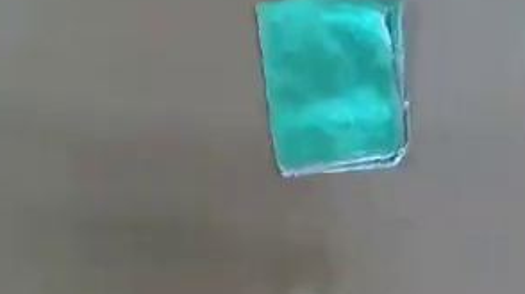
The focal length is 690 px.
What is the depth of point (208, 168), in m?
0.60
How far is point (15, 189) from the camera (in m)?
0.61
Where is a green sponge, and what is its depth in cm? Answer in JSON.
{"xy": [329, 43], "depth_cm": 56.6}
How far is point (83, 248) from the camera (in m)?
0.62
